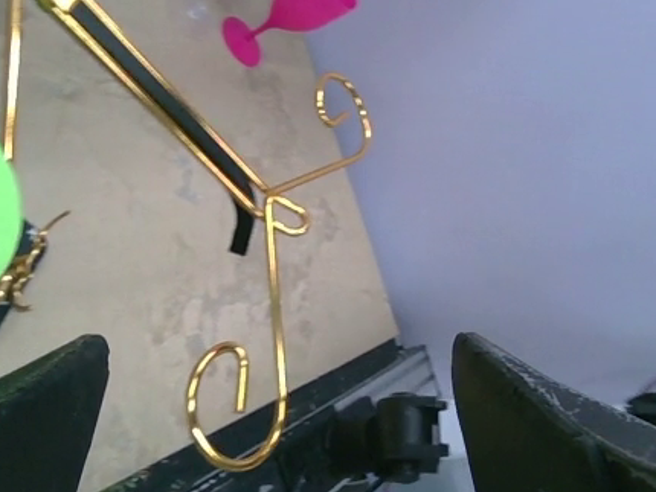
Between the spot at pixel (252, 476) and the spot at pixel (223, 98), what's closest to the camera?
The spot at pixel (252, 476).
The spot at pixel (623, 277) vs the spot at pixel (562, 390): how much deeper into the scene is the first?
668 millimetres.
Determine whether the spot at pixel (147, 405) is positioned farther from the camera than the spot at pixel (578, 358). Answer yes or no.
No.
